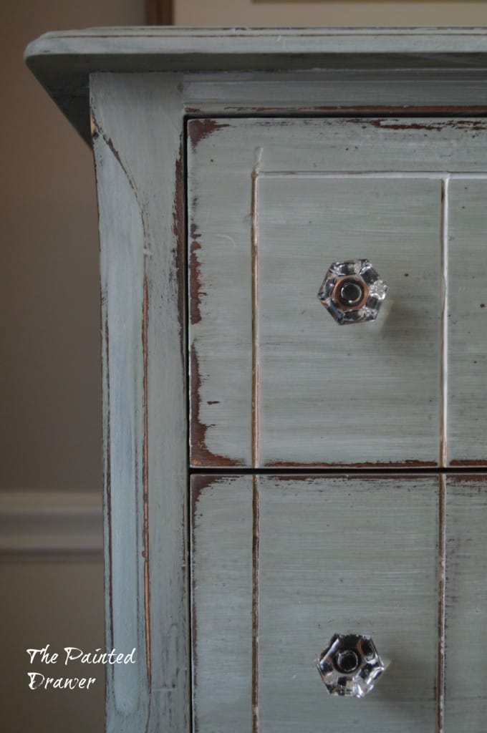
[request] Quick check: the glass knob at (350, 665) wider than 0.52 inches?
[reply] yes
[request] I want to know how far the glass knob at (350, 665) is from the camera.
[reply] roughly 17.4 inches
